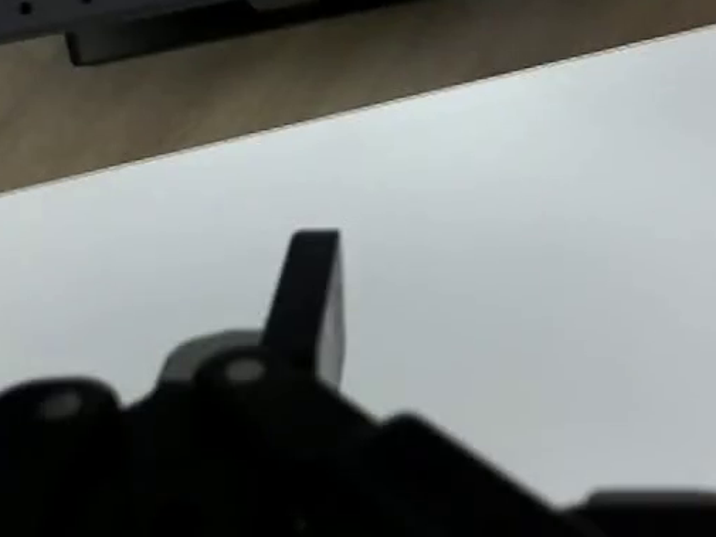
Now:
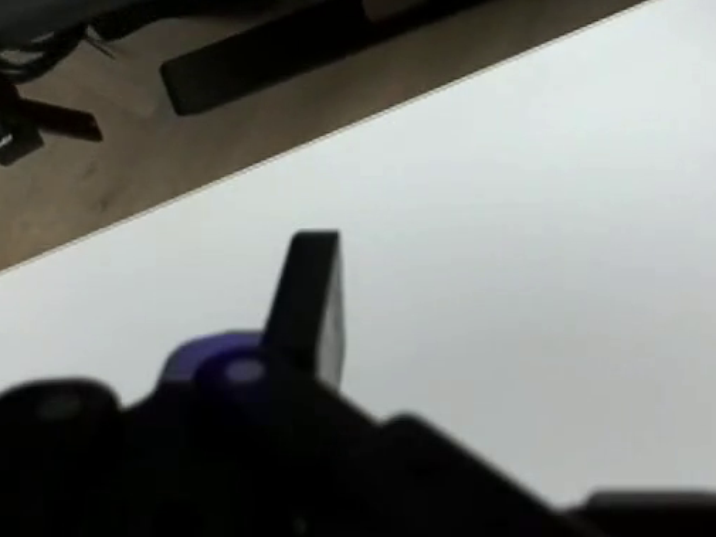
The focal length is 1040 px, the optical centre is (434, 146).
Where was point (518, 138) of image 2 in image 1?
[311, 188]
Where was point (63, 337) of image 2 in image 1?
out of view
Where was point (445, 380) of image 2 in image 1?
hidden
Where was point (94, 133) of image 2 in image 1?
out of view
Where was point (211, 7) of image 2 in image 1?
out of view
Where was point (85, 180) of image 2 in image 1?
out of view
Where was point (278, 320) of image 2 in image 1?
on the gripper
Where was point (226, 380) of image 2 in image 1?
on the gripper
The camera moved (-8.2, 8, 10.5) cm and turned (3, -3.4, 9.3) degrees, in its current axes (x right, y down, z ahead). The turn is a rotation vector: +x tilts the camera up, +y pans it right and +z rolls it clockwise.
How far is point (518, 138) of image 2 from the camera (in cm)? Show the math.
In image 1: (311, 188)
Lens distortion: small
With the camera's turn undone = (311, 188) rotated by (-3, 3.4, -9.3) degrees = (385, 256)
Shift in x = 385 - 518 = -133 px
Pixels from centre = 385 - 434 = -49 px
Depth = (focal length * move right - pixels from centre * move ahead) / shift = (1040 * (-8.2) - (-49) * 10.5) / (-133) = (-8528 - (-514.5)) / (-133) = -8013.5 / (-133) = 60.3 cm
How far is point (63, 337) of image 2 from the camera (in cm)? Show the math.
In image 1: out of view, so can't triangulate
Depth: about 59.9 cm
